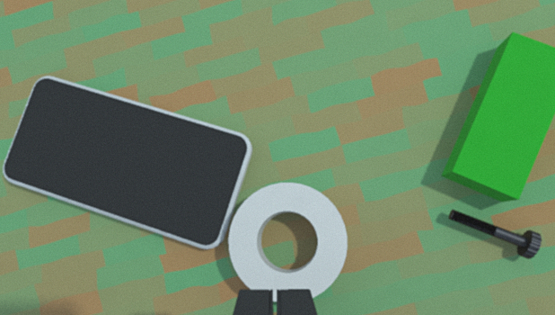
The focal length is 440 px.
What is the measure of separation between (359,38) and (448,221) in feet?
0.38

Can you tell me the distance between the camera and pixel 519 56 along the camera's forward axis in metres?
0.23

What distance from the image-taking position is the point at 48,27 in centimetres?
28.1

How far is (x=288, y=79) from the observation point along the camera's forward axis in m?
0.26

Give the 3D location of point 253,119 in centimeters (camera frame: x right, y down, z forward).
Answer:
(-1.4, -2.2, 26.0)

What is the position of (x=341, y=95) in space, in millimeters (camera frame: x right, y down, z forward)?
(37, -36, 257)

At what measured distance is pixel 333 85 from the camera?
25.9 centimetres

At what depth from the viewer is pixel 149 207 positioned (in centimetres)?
24.8

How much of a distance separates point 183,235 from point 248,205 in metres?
0.04

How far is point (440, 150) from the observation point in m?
0.25

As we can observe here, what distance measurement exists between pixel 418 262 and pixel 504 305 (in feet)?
0.16

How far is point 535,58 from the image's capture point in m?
0.23

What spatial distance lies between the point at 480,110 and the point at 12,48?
0.28 m

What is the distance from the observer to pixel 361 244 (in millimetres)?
243
